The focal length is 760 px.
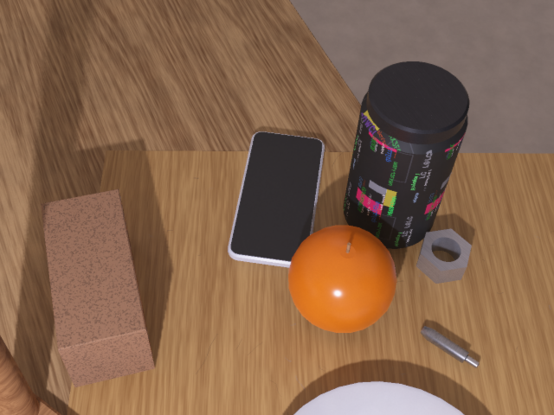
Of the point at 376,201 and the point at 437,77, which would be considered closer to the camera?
the point at 437,77

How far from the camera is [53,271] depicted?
1.791ft

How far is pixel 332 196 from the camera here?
67.7 cm

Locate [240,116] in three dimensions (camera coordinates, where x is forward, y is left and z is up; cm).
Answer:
(73.1, 3.6, 8.8)

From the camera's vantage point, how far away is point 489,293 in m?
0.623

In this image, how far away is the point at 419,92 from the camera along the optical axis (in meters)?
0.547

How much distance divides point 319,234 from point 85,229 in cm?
17.6

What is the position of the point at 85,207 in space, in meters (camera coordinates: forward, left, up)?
(0.580, 0.147, 0.000)

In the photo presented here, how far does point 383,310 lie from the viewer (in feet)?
1.843

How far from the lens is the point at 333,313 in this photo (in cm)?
54.8

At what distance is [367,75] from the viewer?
68.41 inches

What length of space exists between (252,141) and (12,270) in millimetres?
239

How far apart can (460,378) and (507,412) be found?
4.1cm

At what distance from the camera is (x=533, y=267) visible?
63.9 cm

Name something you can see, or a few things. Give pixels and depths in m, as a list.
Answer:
- phone (276, 198): 0.663 m
- nut (448, 245): 0.638 m
- box (95, 289): 0.539 m
- jar (405, 151): 0.539 m

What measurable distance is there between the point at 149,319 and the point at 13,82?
0.304m

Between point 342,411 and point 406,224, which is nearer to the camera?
point 342,411
